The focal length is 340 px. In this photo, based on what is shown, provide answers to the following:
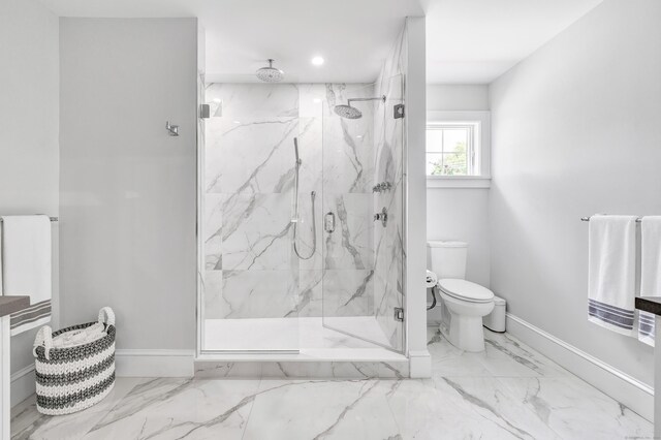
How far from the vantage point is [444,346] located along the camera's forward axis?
108 inches

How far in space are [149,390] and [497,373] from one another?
2214mm

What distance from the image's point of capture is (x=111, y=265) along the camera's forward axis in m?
2.23

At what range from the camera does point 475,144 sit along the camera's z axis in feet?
11.1

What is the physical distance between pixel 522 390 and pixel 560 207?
50.6 inches

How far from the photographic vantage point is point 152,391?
2014 millimetres

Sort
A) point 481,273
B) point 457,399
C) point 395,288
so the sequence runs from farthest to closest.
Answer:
point 481,273, point 395,288, point 457,399

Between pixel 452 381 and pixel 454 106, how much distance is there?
8.16 feet

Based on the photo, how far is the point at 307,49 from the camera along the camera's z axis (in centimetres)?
262

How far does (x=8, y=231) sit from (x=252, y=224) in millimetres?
1268

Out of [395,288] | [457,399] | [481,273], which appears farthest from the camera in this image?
[481,273]

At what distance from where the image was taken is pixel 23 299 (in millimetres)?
948

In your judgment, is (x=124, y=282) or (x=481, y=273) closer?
(x=124, y=282)

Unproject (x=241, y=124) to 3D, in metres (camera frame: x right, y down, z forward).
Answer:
(-0.61, -0.66, 2.33)

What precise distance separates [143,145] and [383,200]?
1.69 m

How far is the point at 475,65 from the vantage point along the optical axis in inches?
115

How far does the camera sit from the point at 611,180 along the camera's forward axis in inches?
78.4

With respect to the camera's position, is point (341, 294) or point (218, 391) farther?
point (341, 294)

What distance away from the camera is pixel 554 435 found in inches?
63.6

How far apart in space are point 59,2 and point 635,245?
11.8ft

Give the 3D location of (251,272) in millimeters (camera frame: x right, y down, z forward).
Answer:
(-551, 363, 2357)

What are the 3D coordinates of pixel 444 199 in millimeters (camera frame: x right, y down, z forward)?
(1118, -197, 3314)
